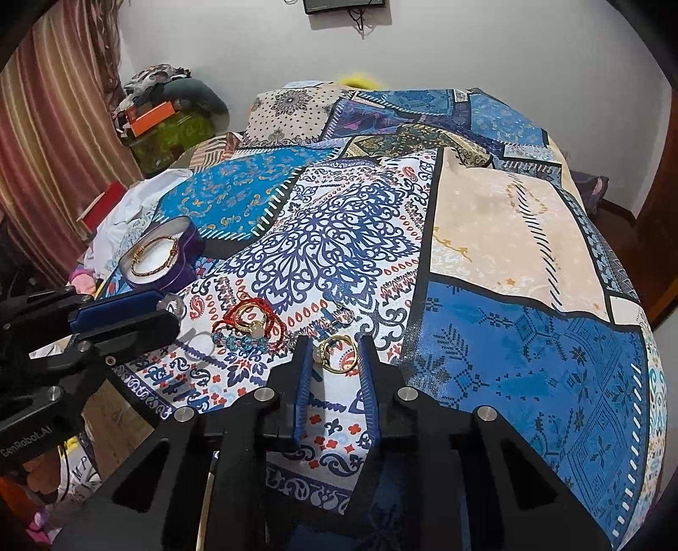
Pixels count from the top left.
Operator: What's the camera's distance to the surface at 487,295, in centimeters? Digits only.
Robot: 13.4
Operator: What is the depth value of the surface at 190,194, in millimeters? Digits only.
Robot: 318
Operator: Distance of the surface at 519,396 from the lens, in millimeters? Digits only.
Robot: 89
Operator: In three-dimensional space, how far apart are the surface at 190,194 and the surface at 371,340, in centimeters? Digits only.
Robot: 33.1
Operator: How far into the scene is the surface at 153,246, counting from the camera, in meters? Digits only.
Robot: 0.242
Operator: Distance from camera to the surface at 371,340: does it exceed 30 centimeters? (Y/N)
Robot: N
